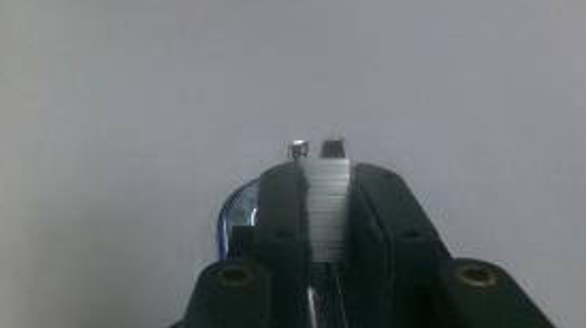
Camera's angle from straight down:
29°
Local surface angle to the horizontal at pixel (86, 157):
0°
